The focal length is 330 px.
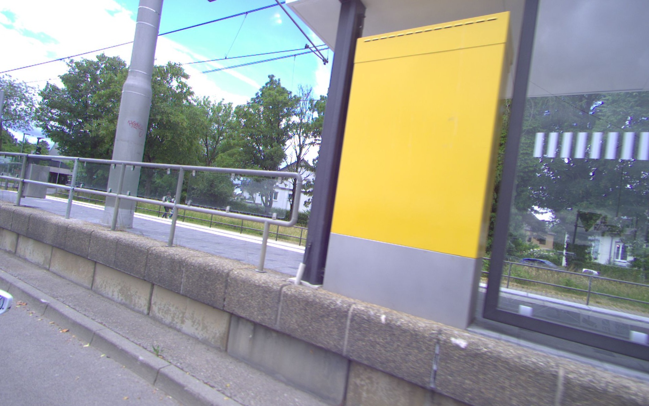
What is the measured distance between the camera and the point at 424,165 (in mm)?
2344

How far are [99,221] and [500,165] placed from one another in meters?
5.67

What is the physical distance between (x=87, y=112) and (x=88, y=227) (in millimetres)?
32875

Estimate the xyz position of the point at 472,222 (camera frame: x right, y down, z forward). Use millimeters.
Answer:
(948, 64, 2158)

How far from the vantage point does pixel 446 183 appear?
89.4 inches

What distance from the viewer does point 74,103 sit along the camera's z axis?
34.0 m

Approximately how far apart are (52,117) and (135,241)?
3822cm

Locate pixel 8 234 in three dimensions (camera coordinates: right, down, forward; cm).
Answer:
(-526, 36, 553)

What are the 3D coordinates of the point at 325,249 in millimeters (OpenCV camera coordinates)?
(-9, 297, 2726)

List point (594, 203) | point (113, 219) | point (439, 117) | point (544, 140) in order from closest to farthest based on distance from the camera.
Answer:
1. point (544, 140)
2. point (439, 117)
3. point (113, 219)
4. point (594, 203)

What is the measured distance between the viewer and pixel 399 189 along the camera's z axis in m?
2.43

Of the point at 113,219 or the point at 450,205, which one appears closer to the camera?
the point at 450,205

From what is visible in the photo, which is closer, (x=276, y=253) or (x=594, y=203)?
(x=276, y=253)

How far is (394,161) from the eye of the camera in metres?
2.46

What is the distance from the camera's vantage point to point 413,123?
2.41m

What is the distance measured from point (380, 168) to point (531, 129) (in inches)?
38.8

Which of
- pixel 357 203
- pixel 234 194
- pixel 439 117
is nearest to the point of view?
pixel 439 117

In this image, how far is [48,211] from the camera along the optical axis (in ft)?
18.9

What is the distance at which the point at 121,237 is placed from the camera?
13.3 feet

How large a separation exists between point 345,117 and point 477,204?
1.30 metres

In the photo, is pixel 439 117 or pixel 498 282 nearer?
pixel 439 117

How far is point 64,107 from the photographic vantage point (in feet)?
100

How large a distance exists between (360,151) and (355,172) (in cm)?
16
